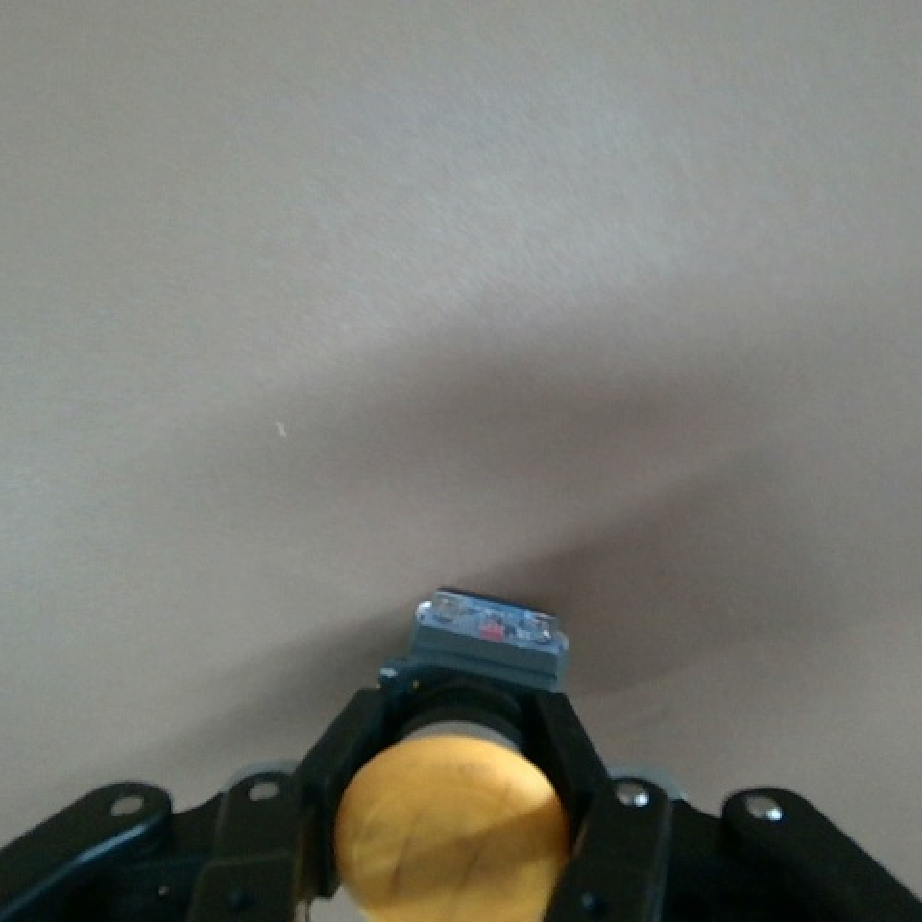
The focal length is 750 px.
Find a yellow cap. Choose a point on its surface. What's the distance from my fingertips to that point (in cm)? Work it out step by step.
Where the fingertips would meet: pixel (466, 734), depth ≈ 16.4 cm
Yellow cap: pixel (448, 821), depth ≈ 12.0 cm
Ahead = object depth − fingertip depth = 12.0 − 16.4 = -4.4 cm
Right of the fingertips ≈ 0.0 cm
Down from the fingertips ≈ -0.2 cm
Straight-line distance = √(ahead² + right² + down²) = √((-4.4)² + 0.0² + (-0.2)²) = 4.4 cm
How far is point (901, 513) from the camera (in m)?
0.189
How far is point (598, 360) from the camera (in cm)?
18.4
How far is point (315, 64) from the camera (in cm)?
17.4
